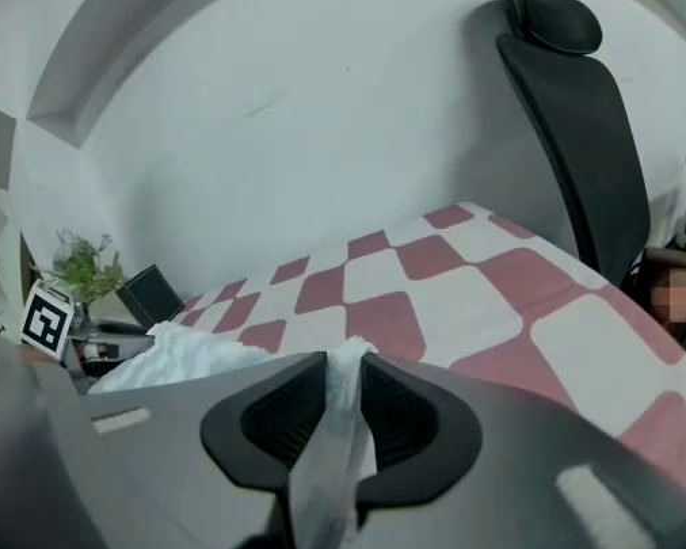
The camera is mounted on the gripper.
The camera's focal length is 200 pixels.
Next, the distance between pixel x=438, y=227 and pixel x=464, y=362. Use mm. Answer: 209mm
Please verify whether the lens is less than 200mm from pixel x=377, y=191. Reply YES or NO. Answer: NO
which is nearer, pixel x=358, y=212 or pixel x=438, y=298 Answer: pixel x=438, y=298
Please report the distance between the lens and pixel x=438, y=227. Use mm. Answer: 274mm
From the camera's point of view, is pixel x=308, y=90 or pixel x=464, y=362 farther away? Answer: pixel x=308, y=90
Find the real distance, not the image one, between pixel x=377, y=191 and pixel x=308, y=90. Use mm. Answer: 223mm
